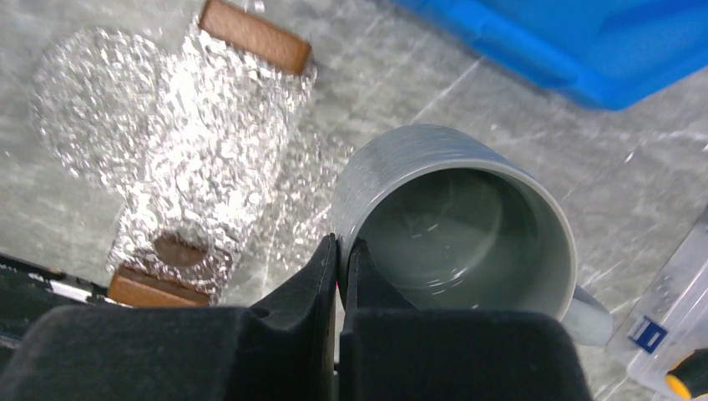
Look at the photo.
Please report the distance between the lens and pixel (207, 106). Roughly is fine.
approximately 21 centimeters
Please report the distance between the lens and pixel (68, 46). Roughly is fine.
approximately 25 centimeters
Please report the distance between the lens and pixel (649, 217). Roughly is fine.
approximately 33 centimeters
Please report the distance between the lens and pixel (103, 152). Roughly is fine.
approximately 27 centimeters
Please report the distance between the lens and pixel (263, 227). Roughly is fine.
approximately 30 centimeters
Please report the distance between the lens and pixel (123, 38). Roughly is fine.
approximately 26 centimeters
